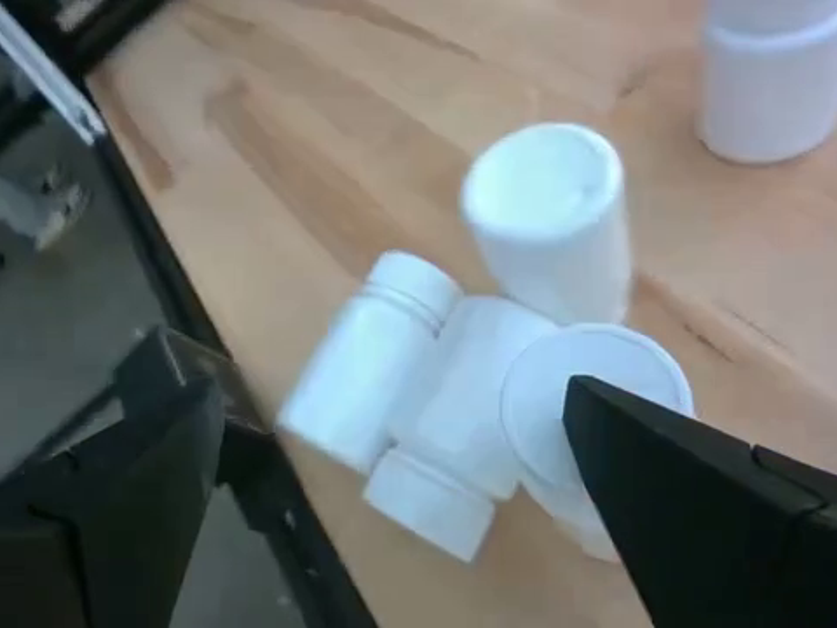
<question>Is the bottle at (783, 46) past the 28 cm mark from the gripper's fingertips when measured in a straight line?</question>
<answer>No</answer>
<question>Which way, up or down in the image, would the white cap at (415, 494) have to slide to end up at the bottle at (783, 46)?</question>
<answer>up</answer>
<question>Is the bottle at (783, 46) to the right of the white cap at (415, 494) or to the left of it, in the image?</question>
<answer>right</answer>
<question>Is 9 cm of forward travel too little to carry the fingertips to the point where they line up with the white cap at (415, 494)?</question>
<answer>No</answer>
